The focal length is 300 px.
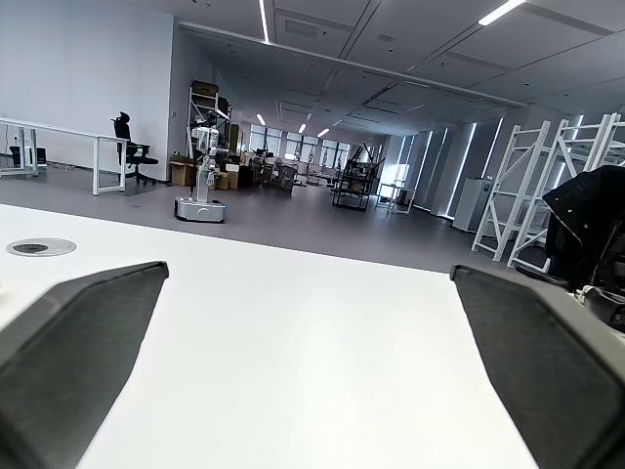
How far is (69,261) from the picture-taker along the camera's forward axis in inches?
12.36

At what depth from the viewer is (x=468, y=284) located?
87 mm

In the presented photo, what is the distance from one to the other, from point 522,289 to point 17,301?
325mm

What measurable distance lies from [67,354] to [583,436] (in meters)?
0.09

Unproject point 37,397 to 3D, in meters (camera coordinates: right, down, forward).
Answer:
(-0.046, 0.024, 0.049)

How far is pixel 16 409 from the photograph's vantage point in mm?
45

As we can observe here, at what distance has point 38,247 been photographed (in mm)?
329

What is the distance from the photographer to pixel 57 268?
0.30 meters

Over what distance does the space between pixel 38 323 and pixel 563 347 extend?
0.09m

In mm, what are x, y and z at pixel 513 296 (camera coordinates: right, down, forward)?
(46, 10, 68)

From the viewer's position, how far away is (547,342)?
5.8cm

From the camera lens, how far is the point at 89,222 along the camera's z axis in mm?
435

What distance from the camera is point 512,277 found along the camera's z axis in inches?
2.85

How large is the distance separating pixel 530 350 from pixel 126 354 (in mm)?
94

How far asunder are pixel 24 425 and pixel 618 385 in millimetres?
93

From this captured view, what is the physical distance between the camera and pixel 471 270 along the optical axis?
86mm

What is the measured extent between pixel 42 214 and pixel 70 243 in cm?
13.5

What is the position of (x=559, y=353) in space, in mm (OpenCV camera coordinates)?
(46, 19, 55)
